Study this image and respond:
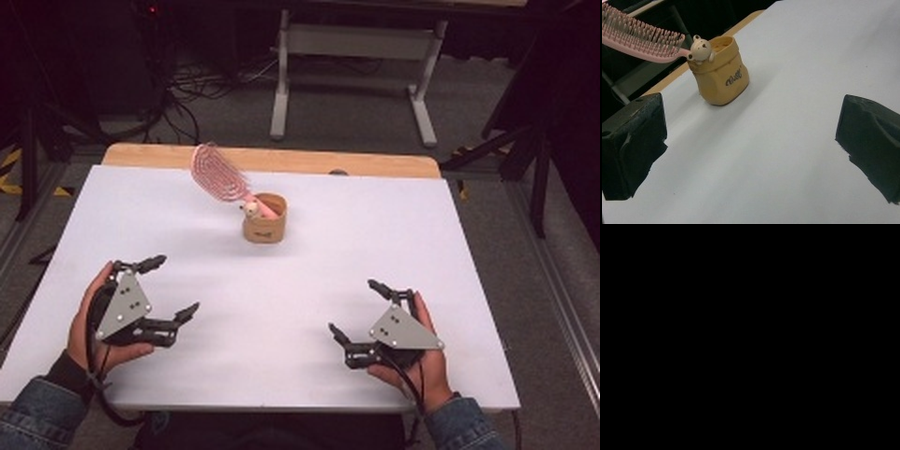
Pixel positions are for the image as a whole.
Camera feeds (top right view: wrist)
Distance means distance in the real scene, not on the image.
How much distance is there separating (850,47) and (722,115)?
0.226m

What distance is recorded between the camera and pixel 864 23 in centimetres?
36.6

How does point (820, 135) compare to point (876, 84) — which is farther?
point (876, 84)

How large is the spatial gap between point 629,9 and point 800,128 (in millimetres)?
1565

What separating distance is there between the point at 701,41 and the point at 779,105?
5.11 inches

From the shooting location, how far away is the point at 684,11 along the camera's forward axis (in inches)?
77.09

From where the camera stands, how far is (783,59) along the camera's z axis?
361 millimetres

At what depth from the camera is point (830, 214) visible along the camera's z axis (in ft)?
0.528

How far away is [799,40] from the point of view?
15.63 inches

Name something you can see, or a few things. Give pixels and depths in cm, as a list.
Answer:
- bear (700, 48): 24.8 cm
- brush (624, 30): 20.8 cm
- holder (721, 70): 28.0 cm

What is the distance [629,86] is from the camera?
1.523 metres

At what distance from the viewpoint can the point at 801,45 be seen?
37.9cm

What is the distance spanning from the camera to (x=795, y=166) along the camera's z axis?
0.200 metres

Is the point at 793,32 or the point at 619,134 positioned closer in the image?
the point at 619,134

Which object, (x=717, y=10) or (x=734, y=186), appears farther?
(x=717, y=10)

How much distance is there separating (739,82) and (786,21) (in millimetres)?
270

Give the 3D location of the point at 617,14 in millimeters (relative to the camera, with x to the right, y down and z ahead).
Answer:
(-143, -104, 205)

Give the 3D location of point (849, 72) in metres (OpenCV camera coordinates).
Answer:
(0.132, -0.053, 0.281)
